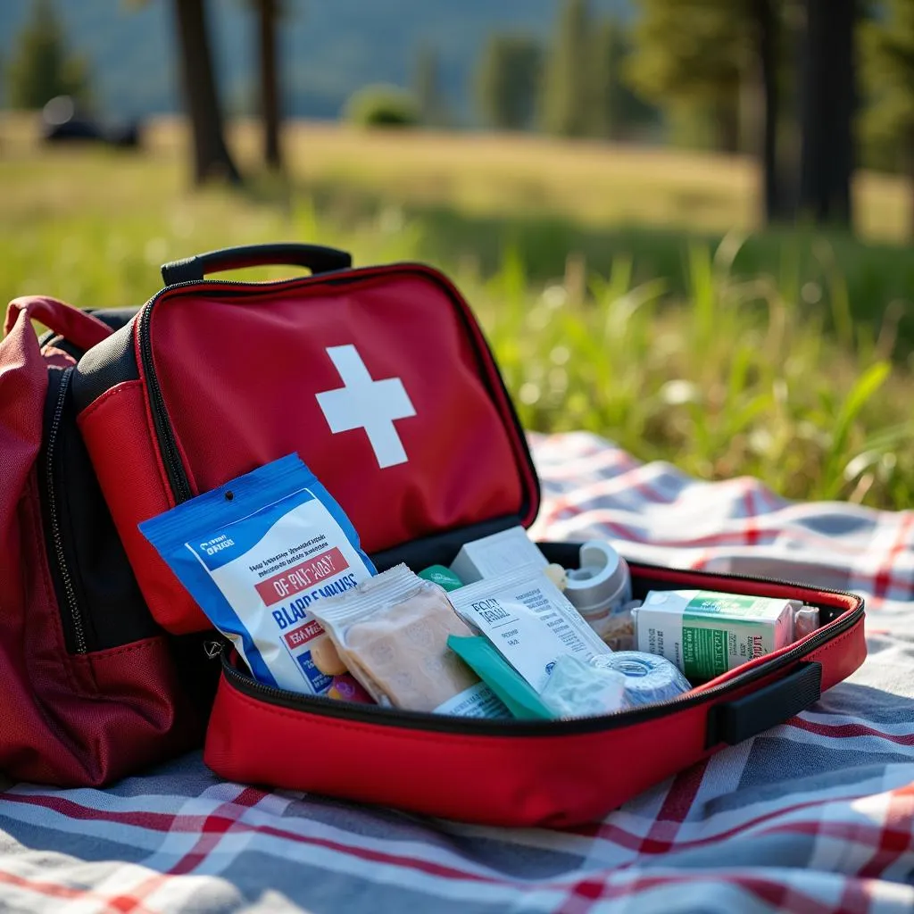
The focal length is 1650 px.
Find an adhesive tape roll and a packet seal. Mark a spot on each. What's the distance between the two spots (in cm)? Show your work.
Adhesive tape roll: pixel (645, 676), depth: about 71.0 cm
Packet seal: pixel (232, 508), depth: about 71.6 cm
Gap across the image: about 19.3 cm
Depth gap = 71.6 - 71.0 = 0.6 cm
Distance = sqrt(gap across the image^2 + depth gap^2) = sqrt(19.3^2 + 0.6^2) = 19.3 cm
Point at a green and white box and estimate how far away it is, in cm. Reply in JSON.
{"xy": [712, 629], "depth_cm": 73.9}
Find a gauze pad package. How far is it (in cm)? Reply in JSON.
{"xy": [266, 568], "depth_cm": 70.3}
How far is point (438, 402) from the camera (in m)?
0.854
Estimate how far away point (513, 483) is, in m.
0.889
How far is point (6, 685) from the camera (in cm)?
70.5
